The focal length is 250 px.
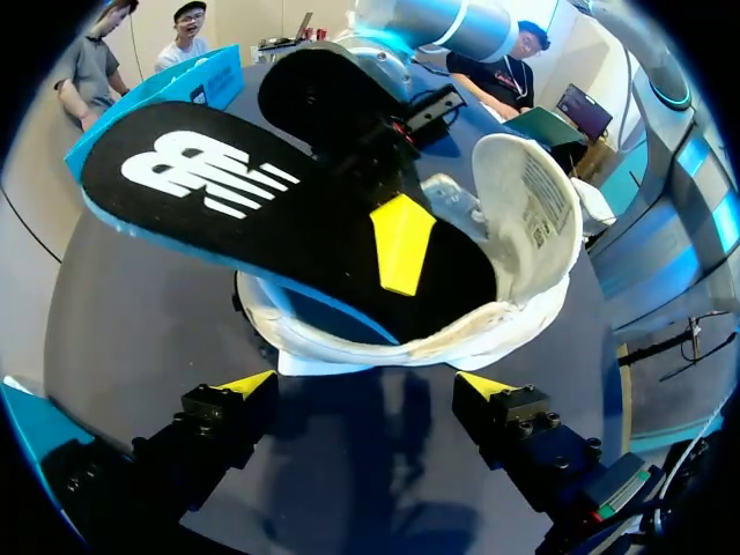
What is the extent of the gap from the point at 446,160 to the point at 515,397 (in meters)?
0.347

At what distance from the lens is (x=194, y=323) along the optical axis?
0.184 m

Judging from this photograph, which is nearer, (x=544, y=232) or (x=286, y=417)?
(x=544, y=232)

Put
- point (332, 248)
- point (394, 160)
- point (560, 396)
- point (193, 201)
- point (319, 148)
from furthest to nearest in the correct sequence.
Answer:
point (560, 396)
point (319, 148)
point (394, 160)
point (332, 248)
point (193, 201)

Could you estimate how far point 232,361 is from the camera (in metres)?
0.176

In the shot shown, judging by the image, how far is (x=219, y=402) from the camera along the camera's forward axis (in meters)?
0.063

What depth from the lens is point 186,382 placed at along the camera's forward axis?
0.160 meters

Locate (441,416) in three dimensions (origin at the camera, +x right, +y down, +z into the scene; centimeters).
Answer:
(6.1, 11.2, 17.6)

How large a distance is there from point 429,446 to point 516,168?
0.673 feet

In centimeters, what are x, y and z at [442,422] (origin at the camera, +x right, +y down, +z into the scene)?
(6.2, 11.7, 17.4)

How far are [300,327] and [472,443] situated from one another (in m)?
0.182

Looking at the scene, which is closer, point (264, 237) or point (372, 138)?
point (264, 237)

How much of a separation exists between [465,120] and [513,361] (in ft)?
1.562

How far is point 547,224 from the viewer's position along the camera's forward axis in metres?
0.084

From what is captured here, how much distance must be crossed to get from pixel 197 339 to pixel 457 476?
0.858 feet

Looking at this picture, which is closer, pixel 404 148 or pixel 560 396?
pixel 404 148

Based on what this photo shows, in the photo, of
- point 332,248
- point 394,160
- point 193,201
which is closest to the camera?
point 193,201

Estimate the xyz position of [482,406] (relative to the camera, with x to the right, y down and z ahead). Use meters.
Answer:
(0.043, 0.046, 0.076)

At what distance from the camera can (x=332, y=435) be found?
162mm

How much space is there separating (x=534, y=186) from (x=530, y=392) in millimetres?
86

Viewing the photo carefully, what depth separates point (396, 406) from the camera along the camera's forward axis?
178 mm

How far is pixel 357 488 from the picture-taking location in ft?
0.471

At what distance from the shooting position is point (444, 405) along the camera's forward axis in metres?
0.181
